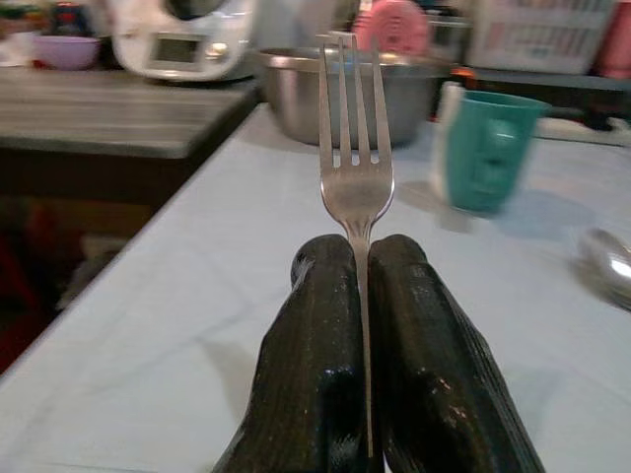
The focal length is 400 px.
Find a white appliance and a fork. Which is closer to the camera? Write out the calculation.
White appliance: at (172, 39), depth ≈ 81.9 cm
Fork: at (358, 189), depth ≈ 12.2 cm
Compare the depths: 12.2 < 81.9
Answer: fork
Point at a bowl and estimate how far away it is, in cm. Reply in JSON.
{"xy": [66, 53], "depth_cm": 90.6}
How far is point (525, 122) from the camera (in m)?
0.300
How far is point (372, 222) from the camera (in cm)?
11.4
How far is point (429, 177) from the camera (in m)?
0.425
